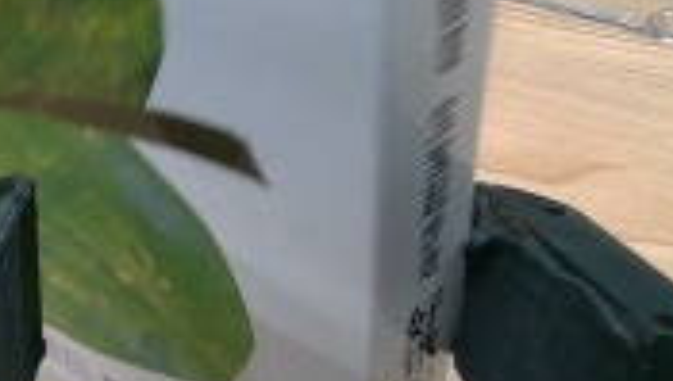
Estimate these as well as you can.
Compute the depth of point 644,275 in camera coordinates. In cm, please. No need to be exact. 9 centimeters
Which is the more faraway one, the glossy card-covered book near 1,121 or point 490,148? point 490,148
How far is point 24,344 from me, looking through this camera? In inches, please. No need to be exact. 4 inches
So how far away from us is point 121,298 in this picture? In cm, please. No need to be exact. 12 centimeters
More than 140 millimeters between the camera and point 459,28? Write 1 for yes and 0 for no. 0
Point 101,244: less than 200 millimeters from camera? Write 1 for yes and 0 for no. 1
